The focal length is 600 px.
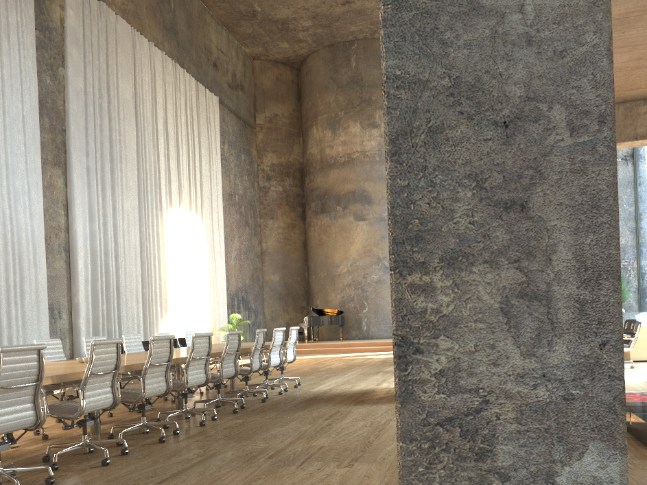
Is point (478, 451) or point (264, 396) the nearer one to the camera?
point (478, 451)

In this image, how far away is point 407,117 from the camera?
1.31 metres

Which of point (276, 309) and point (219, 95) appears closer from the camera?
point (219, 95)

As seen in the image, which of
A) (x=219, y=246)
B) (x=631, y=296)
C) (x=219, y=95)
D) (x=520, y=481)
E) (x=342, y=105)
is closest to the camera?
(x=520, y=481)

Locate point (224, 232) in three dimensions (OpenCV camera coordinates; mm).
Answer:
(-3368, -311, 20773)

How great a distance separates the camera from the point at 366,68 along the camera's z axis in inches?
934

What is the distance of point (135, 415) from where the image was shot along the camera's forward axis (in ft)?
24.3

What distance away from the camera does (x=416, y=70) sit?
4.32 feet

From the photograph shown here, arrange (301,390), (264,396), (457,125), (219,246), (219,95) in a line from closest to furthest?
(457,125) → (264,396) → (301,390) → (219,246) → (219,95)

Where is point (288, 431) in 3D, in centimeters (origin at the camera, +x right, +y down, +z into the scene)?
(-35, 189, 587)

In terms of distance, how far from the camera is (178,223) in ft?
56.6

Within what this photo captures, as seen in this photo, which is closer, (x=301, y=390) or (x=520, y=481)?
(x=520, y=481)

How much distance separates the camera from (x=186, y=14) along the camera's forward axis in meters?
19.6

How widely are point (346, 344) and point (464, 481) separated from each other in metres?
19.5

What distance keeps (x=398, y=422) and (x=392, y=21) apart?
33.1 inches

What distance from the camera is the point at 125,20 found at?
51.5 ft

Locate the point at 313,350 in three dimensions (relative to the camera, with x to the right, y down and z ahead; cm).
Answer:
(-33, 369, 2035)

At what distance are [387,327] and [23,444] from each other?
1765cm

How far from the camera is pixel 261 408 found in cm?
757

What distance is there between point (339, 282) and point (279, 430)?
677 inches

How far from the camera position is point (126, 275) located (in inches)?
568

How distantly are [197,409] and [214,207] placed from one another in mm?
13572

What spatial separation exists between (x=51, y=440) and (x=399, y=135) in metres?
5.89
